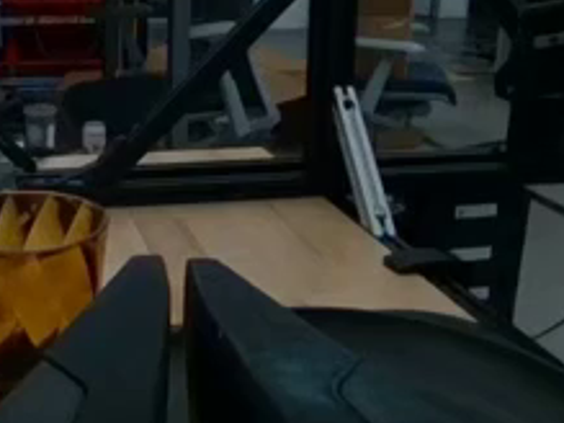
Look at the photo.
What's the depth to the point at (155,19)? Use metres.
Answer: 2.55 m
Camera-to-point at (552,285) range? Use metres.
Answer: 2.65 m
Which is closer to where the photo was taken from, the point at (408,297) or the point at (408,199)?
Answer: the point at (408,297)
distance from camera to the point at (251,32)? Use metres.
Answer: 0.77 m
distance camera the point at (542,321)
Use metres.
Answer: 2.43 m
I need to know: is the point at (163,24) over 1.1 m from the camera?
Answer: yes
